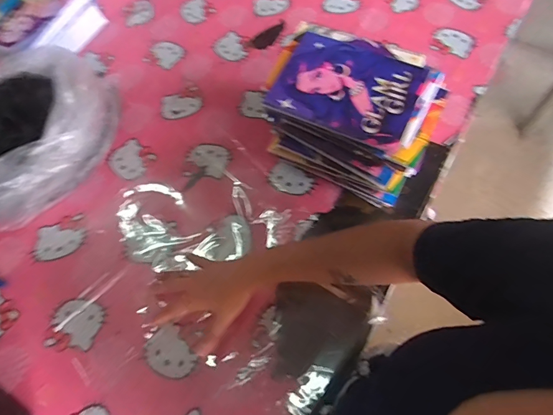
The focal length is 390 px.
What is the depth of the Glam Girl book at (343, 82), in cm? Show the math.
Opposite edges: (285, 62), (427, 113)
Actual size ~ 21.1 cm
Size in pixels = sqrt((427 - 285)**2 + (113 - 62)**2) = 151 px
Depth = focal length * actual size / size in pixels = 390 * 21.1 / 151 = 54.5 cm
